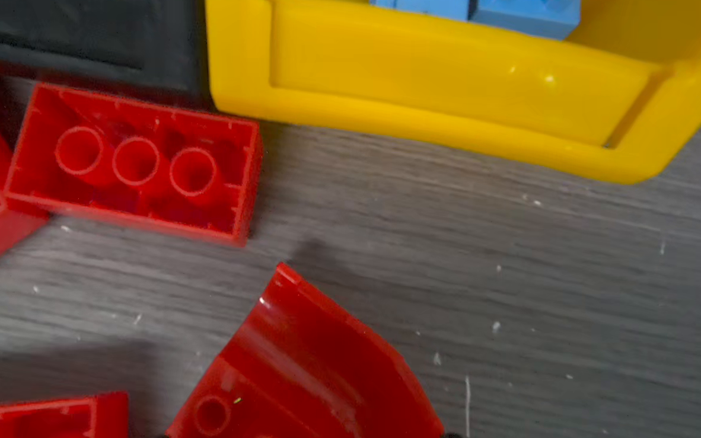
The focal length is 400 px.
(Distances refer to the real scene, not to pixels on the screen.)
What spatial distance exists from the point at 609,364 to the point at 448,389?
0.053 metres

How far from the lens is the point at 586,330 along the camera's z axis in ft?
0.445

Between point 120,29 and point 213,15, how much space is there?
0.081ft

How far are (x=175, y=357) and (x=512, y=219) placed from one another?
11.7cm

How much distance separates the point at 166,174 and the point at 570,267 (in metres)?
0.130

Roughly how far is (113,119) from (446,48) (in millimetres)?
94

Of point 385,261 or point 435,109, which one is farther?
point 385,261

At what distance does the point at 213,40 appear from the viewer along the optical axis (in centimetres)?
9.1

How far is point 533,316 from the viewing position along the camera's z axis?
134 millimetres

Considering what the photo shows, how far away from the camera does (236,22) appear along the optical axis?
0.089m

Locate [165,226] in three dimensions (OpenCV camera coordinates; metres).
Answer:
(-0.051, 0.002, 0.106)

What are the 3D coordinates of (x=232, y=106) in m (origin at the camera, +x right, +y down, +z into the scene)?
(-0.031, -0.027, 0.102)

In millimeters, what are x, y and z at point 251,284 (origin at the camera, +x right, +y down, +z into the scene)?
(-32, 20, 125)

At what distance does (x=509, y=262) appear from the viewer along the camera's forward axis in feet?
0.448

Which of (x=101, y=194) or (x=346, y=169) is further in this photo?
(x=346, y=169)

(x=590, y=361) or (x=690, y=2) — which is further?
(x=590, y=361)

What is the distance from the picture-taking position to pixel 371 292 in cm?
12.9

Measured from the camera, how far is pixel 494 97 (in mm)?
102

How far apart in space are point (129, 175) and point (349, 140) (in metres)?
0.069

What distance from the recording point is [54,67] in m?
0.096

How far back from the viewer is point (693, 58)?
3.71 inches
